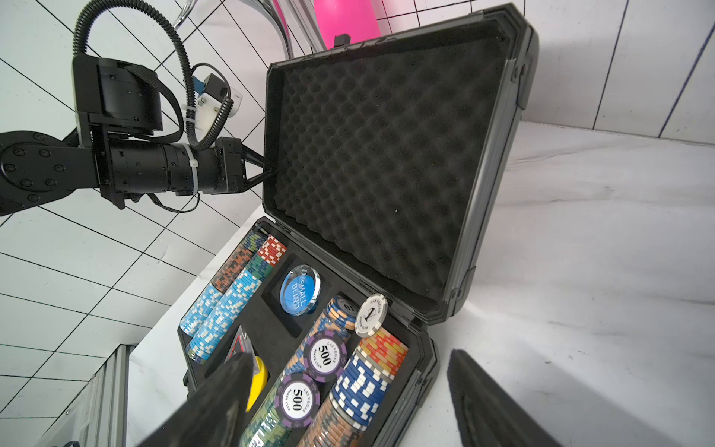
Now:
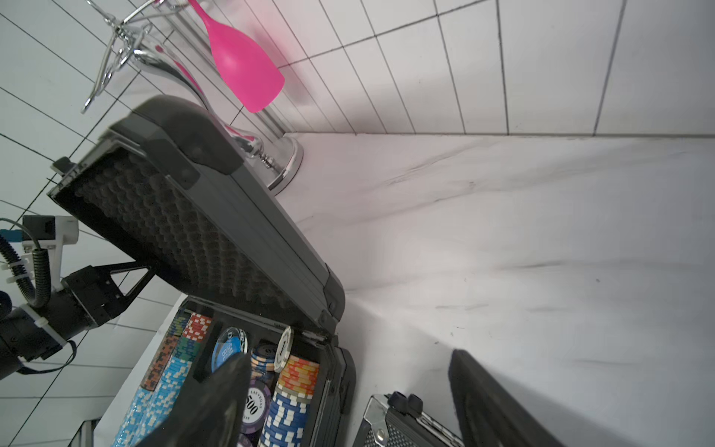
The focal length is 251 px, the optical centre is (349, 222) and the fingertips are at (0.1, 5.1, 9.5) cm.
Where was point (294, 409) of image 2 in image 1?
[375, 383]
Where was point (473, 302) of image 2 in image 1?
[604, 327]
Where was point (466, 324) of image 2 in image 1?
[592, 350]
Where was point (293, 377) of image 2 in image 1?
[380, 351]
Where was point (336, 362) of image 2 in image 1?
[429, 354]
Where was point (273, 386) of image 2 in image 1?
[349, 347]
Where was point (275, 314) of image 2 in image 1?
[366, 273]
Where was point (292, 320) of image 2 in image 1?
[384, 287]
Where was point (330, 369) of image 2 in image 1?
[422, 359]
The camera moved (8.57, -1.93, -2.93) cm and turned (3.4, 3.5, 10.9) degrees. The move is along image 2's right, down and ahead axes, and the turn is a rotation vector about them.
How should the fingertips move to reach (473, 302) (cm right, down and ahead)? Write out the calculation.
In image 1: (604, 327)
Lens distortion: small
Without the rotation = (604, 327) rotated by (-3.4, -3.5, -10.9) degrees = (595, 291)
Parallax in x = 595 - 473 = 122 px
Pixels from centre = 595 - 349 = 246 px
Depth = (focal length × move right - pixels from centre × move ahead) / parallax = (251 × 8.57 - 246 × (-2.93)) / 122 = (2151.07 - (-720.78)) / 122 = 2871.85 / 122 = 23.5 cm
Right of the camera ≈ 11.7 cm
Down from the camera ≈ 7.0 cm
From the fingertips = (right, down, depth) - fingertips = (11.7, 7.0, 23.5) - (0.1, 5.1, 9.5) = (11.6, 1.9, 14.0) cm
Between the fingers? no
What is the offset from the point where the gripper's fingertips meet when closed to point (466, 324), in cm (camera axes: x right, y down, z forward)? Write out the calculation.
In image 1: (592, 350)
Lens distortion: small
Without the rotation = (592, 350) rotated by (-3.4, -3.5, -10.9) degrees = (590, 315)
Parallax in x = 590 - 466 = 124 px
Pixels from centre = 590 - 349 = 241 px
Depth = (focal length × move right - pixels from centre × move ahead) / parallax = (251 × 8.57 - 241 × (-2.93)) / 124 = (2151.07 - (-706.13)) / 124 = 2857.2 / 124 = 23.0 cm
Right of the camera ≈ 10.8 cm
Down from the camera ≈ 8.8 cm
From the fingertips = (right, down, depth) - fingertips = (10.8, 8.8, 23.0) - (0.1, 5.1, 9.5) = (10.7, 3.7, 13.5) cm
Between the fingers? no
